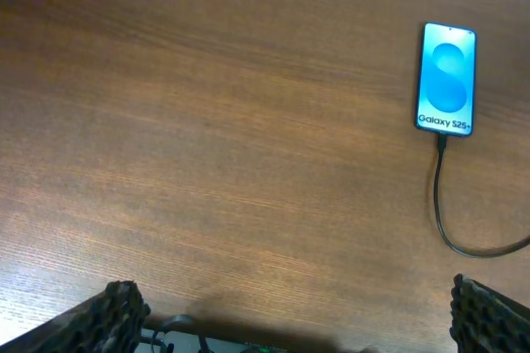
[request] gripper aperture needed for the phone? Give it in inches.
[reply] Somewhere near 2.9 inches.
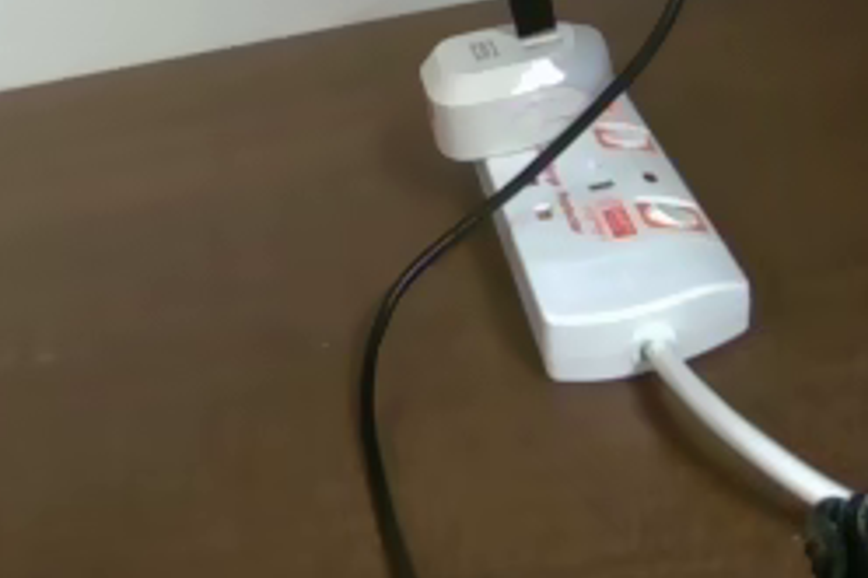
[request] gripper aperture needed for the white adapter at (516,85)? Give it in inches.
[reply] Somewhere near 1.9 inches.
